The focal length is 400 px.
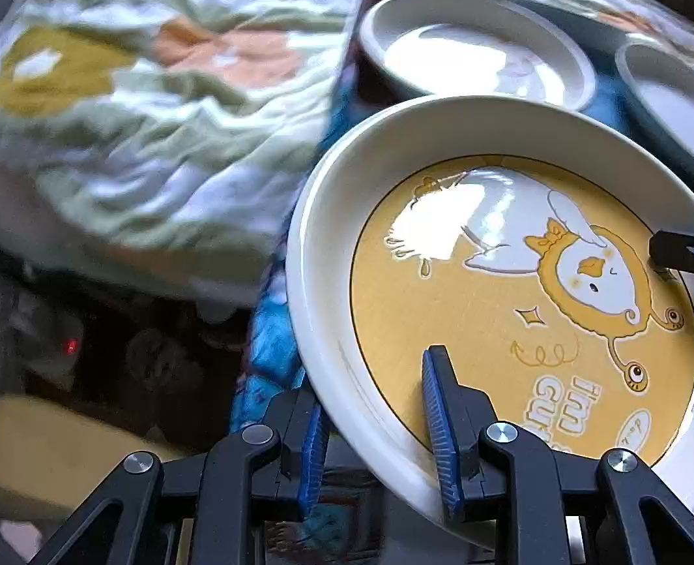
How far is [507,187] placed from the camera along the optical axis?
0.570 feet

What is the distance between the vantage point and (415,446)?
116 mm

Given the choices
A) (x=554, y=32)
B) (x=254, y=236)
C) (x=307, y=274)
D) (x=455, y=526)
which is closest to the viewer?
(x=455, y=526)

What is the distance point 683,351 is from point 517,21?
289 millimetres

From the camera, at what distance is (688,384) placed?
0.13 meters

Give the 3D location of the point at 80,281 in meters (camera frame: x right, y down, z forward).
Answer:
(-0.648, 0.008, 0.819)

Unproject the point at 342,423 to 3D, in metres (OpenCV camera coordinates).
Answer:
(-0.001, 0.034, 0.092)

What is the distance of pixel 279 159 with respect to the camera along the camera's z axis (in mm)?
435

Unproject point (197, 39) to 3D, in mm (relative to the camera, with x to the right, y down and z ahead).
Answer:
(-270, -412, 568)

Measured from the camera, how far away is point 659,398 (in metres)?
0.12

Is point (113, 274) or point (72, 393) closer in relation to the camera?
point (113, 274)

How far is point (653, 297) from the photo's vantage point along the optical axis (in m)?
0.15

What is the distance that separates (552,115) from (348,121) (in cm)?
11.4

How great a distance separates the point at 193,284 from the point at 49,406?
0.33m

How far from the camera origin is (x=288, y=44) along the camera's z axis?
57.8 centimetres

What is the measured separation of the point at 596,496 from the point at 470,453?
0.03m

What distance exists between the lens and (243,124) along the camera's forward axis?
47.1cm

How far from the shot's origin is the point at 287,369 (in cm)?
16.1

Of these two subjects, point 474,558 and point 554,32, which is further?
point 554,32

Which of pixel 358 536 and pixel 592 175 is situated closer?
pixel 358 536

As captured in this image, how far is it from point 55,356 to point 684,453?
104.9cm

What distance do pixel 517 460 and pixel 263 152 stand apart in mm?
433

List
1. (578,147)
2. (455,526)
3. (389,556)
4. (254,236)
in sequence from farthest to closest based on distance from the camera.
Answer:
(254,236) → (578,147) → (389,556) → (455,526)
